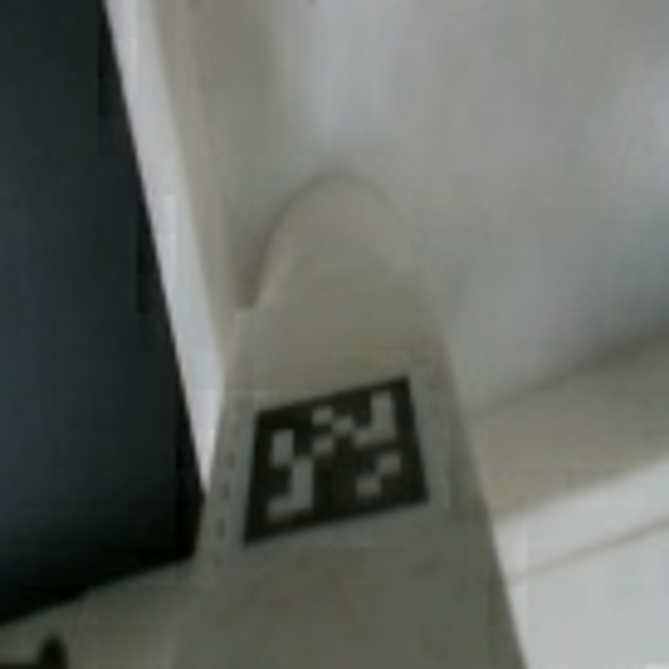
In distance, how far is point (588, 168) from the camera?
5.80 inches

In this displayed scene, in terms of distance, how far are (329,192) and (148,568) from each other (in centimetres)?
6.4

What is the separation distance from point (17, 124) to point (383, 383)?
8.5 cm

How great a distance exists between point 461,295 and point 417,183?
0.016 meters

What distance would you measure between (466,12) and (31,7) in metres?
0.080

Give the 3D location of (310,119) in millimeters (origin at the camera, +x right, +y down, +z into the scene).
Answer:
(-5, -23, 144)

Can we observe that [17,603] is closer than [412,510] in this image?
No

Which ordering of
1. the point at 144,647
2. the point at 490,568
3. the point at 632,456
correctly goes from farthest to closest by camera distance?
1. the point at 144,647
2. the point at 632,456
3. the point at 490,568

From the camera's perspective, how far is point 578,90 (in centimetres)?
14.4

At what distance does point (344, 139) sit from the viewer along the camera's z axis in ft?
0.476

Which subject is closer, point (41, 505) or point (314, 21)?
point (314, 21)

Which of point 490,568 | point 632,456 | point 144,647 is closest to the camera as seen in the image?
point 490,568

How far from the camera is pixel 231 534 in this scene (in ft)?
0.279

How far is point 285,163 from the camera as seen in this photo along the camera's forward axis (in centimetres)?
14.6

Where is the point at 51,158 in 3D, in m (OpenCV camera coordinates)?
(-0.054, -0.019, 0.149)

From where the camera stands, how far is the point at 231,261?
150mm

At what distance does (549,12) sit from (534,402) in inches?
1.70

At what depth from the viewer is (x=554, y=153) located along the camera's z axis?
0.481 feet

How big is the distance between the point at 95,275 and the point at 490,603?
0.104 metres

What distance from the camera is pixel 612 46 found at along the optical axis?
0.466ft

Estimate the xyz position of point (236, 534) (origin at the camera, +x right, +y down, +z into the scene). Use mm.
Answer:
(-11, 12, 85)

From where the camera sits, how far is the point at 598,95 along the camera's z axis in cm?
14.4

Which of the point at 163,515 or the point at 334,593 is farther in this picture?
the point at 163,515
